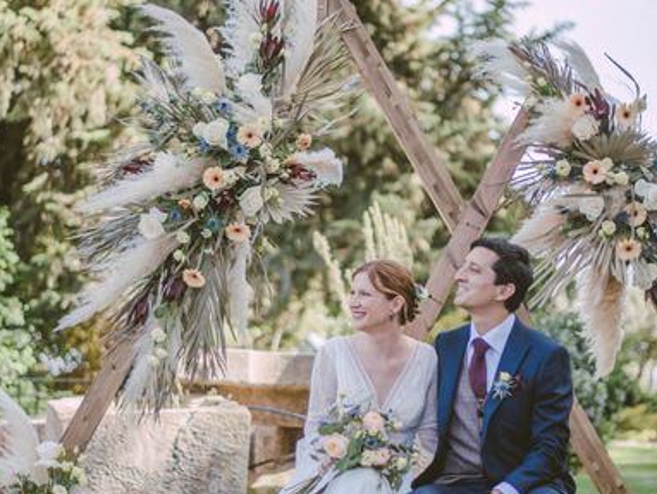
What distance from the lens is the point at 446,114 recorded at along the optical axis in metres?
17.3

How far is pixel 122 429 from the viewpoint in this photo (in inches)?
311

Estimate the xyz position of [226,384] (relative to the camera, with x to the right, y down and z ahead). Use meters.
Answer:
(-0.79, 1.07, 10.25)

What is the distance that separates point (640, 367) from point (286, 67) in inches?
680

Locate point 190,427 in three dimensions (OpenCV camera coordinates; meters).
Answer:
(-0.85, 1.11, 8.11)

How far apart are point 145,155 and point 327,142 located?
10.9 meters

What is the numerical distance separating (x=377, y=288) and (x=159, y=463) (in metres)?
3.19

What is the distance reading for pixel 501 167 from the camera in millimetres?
5959

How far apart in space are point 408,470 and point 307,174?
125 centimetres

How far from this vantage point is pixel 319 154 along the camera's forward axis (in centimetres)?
535

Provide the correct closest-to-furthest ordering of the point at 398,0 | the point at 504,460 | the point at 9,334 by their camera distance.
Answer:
the point at 504,460
the point at 9,334
the point at 398,0

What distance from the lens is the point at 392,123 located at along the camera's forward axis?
6049 mm

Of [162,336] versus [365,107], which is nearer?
[162,336]

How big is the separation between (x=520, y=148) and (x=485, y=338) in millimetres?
1074

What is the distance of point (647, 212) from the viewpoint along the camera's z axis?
5821 millimetres

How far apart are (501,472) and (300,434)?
5481mm

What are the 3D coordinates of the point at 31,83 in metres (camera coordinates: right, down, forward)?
(-3.35, -1.84, 14.86)

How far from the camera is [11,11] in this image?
14.2 meters

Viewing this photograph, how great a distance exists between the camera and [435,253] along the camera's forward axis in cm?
1742

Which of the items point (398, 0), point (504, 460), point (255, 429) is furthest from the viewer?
point (398, 0)

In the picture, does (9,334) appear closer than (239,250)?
No

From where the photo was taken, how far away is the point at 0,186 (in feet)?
53.4

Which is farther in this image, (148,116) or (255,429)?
(255,429)
